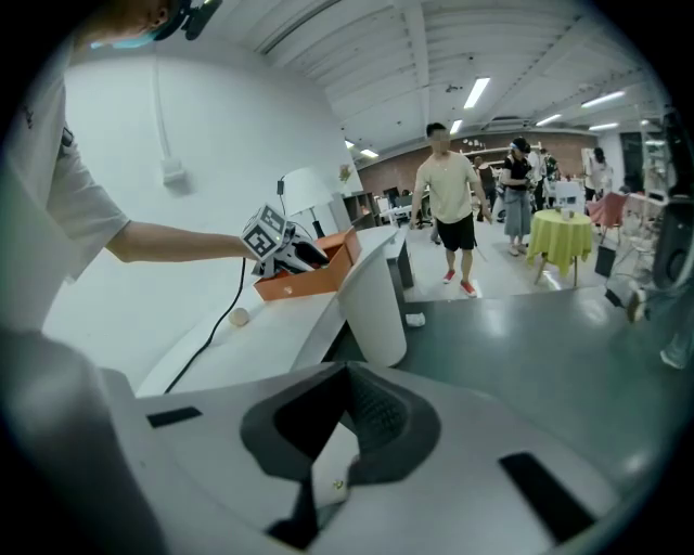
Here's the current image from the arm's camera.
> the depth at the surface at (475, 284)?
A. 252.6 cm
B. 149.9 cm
B
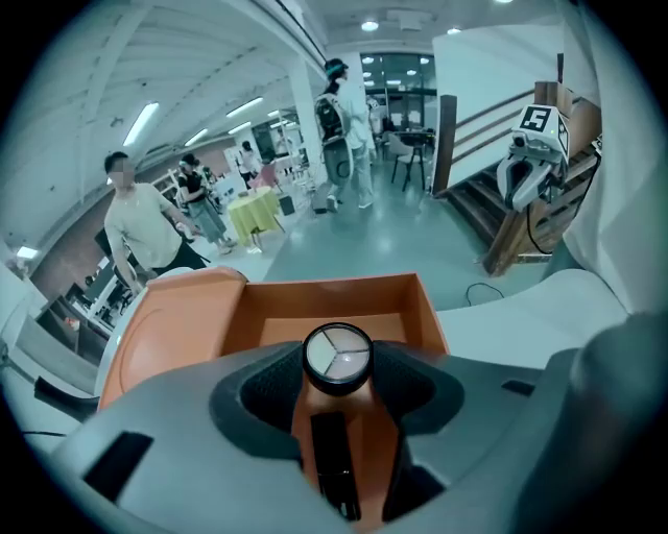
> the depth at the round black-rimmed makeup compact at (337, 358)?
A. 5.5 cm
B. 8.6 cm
B
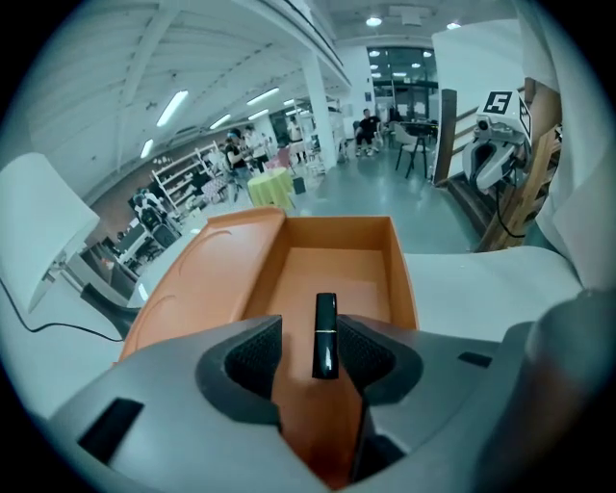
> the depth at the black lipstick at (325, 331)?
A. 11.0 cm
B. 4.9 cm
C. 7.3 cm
A
